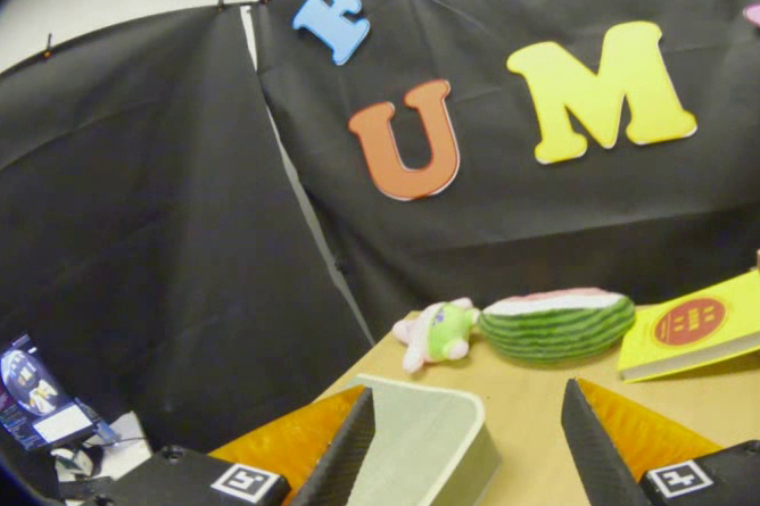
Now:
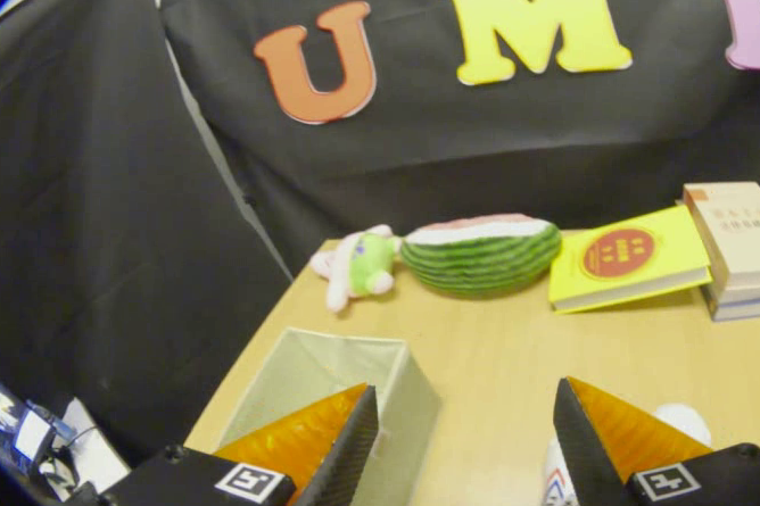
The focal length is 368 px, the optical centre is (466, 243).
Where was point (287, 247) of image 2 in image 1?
[373, 315]
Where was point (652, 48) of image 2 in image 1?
[714, 110]
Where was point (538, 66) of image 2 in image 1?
[609, 141]
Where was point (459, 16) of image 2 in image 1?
[532, 94]
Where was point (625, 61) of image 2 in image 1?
[690, 128]
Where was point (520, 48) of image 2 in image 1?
[590, 123]
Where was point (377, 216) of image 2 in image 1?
[460, 291]
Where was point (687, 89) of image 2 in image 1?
[752, 148]
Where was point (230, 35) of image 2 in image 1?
[325, 107]
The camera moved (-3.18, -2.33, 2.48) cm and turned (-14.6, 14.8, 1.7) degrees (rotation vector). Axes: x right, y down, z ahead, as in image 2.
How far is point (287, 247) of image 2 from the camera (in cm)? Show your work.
Match in image 1: (373, 315)
Lens distortion: too large to triangulate
Depth by eye ≈ 106.3 cm
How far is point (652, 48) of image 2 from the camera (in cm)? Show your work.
Match in image 1: (714, 110)
Lens distortion: too large to triangulate
Depth by eye ≈ 55.2 cm
